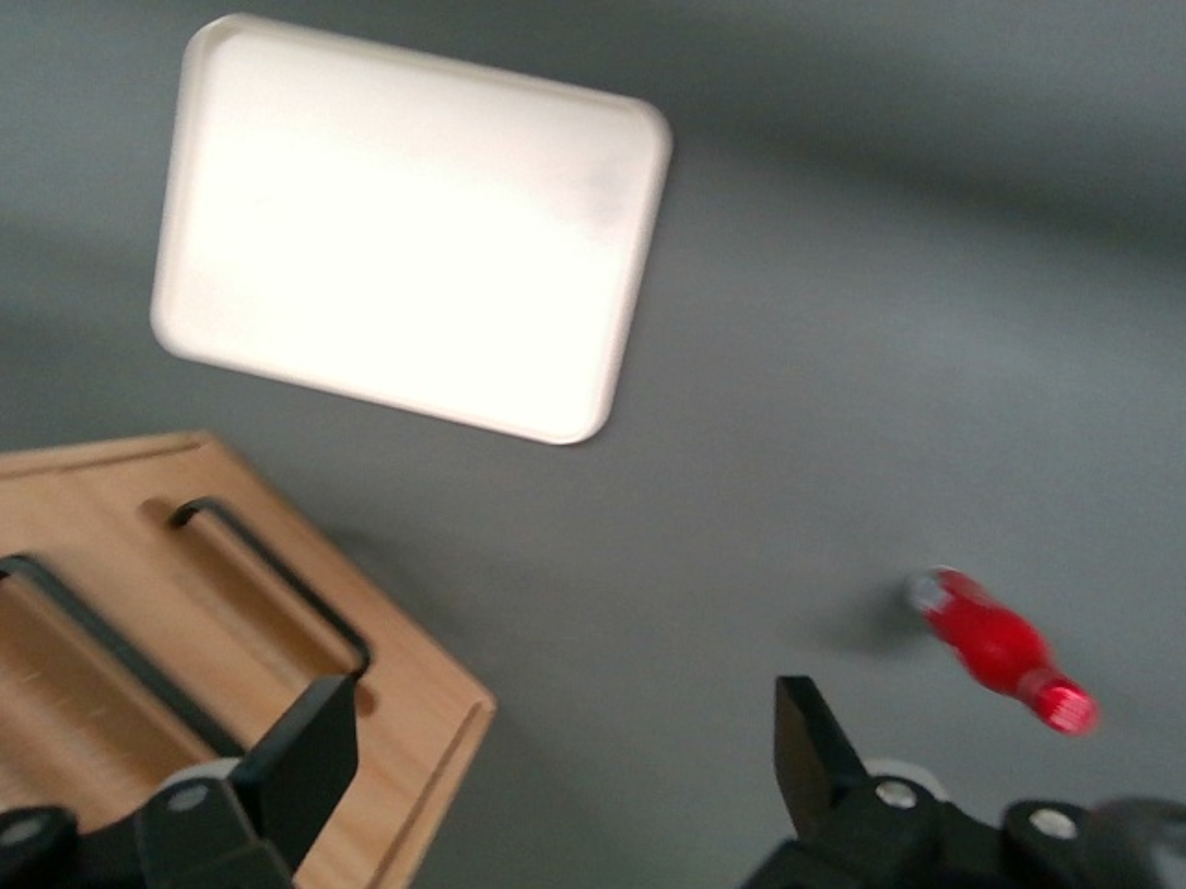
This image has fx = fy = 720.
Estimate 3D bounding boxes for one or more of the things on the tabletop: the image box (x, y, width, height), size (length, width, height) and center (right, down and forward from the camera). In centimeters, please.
1. red bottle: [908, 569, 191, 166]; [4.2, 3.9, 18.5]; [26.5, 12.9, 48.0] cm

